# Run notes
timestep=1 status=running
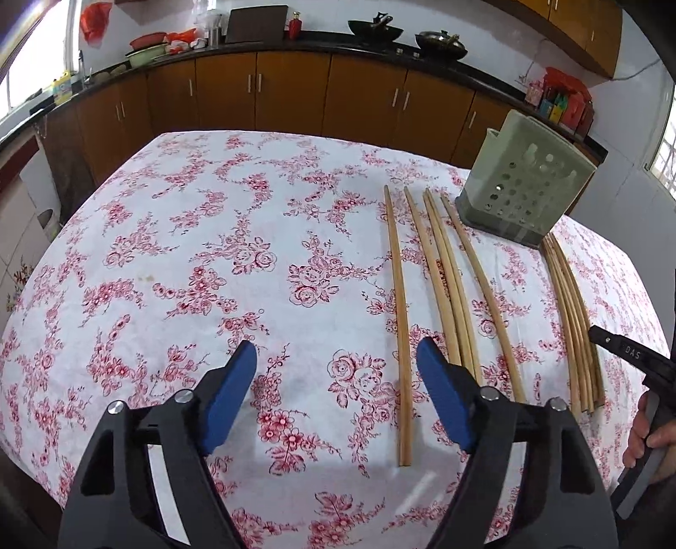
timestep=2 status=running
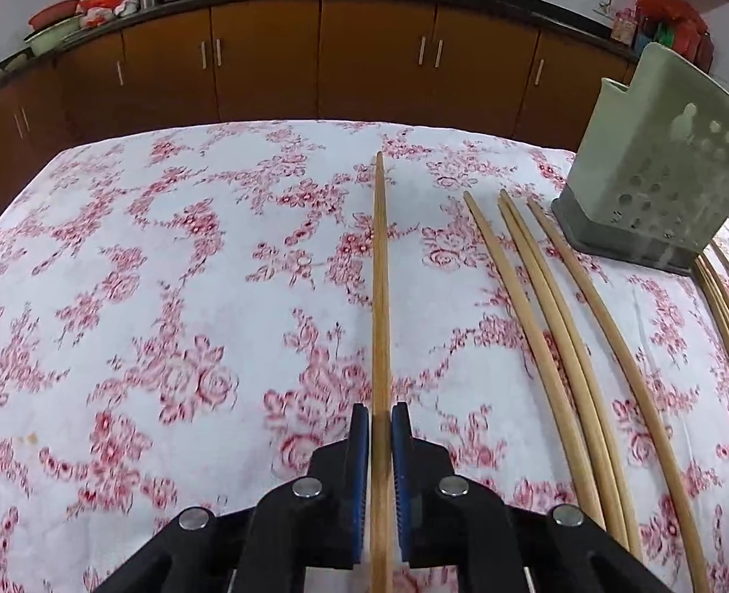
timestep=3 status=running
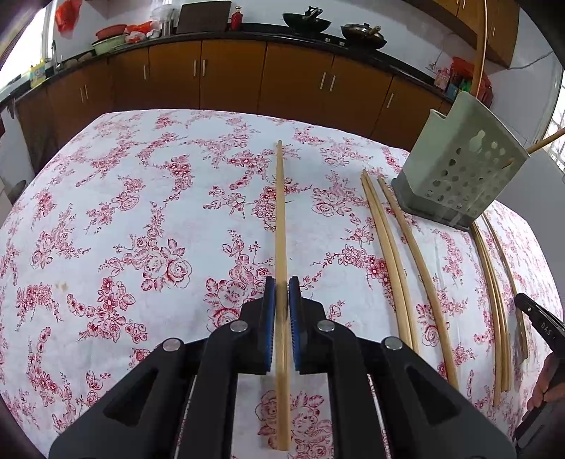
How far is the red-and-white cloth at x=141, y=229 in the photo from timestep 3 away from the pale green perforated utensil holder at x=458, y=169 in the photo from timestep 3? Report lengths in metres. approximately 0.287 m
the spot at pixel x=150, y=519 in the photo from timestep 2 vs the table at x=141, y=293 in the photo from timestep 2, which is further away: the table at x=141, y=293 in the photo from timestep 2
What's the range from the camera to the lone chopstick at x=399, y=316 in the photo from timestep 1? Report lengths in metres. approximately 0.177 m
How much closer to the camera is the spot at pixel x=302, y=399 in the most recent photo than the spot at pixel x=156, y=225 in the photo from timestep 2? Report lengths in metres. 0.108 m
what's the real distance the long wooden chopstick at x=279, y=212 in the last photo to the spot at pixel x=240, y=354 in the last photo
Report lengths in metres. approximately 0.119 m
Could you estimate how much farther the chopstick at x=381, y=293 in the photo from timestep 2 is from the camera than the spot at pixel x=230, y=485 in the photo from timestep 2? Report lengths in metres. approximately 0.056 m
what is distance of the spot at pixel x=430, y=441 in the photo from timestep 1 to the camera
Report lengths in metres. approximately 0.127 m
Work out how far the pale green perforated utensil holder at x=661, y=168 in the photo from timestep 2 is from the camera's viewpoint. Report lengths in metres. approximately 0.155 m
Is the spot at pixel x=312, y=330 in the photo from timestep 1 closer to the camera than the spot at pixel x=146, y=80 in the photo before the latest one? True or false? true
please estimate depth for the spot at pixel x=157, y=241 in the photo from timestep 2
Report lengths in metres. approximately 0.188 m
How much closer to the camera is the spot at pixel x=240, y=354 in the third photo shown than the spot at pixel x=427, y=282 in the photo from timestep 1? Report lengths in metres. 0.139 m
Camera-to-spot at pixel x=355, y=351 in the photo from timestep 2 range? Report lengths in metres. approximately 0.149 m
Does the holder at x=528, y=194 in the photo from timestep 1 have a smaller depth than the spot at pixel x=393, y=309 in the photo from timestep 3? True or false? false
